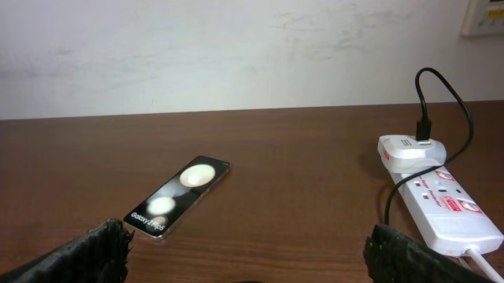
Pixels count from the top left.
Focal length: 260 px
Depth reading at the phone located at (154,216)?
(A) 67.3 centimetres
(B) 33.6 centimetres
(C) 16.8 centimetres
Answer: B
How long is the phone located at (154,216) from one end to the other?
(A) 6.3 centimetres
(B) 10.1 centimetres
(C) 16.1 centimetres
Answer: C
